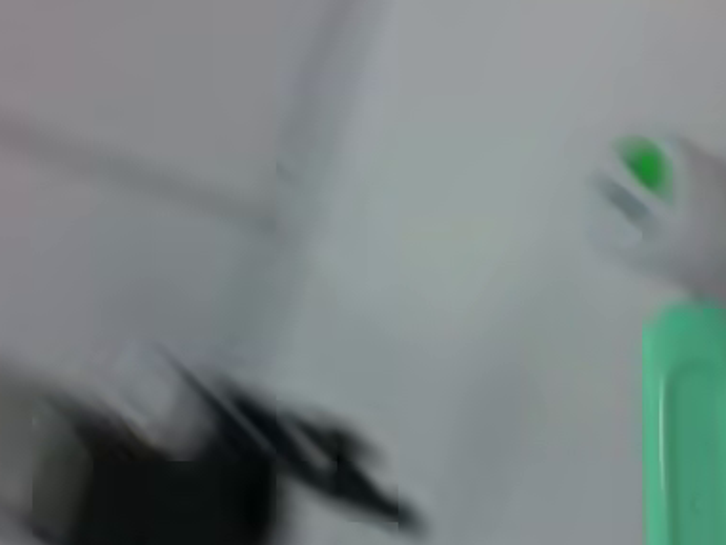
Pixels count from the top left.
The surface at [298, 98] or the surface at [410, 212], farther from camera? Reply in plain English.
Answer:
The surface at [298, 98] is further away.
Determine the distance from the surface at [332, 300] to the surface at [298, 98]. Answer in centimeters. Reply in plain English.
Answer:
I get 16.6 centimeters.
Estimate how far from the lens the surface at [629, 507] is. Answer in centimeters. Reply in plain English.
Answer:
The camera is 49.5 centimeters from the surface at [629, 507].
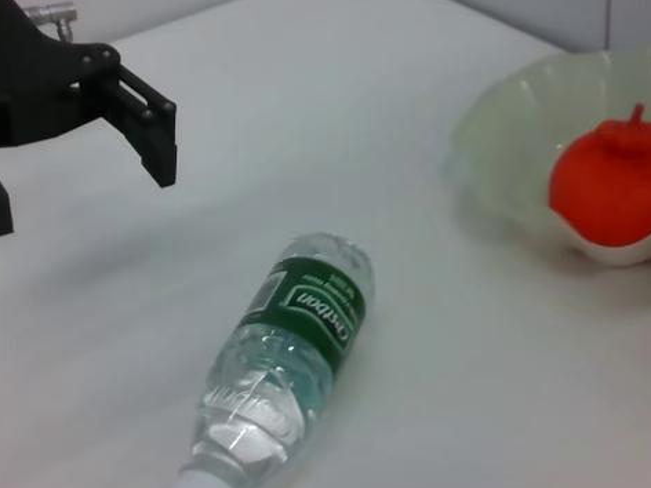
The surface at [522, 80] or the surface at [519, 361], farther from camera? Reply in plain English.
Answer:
The surface at [522, 80] is further away.
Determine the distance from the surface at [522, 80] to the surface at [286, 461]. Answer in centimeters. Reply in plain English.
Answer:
I get 31.6 centimeters.
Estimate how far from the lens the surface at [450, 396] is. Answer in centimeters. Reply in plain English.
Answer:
The camera is 44.3 centimeters from the surface at [450, 396].
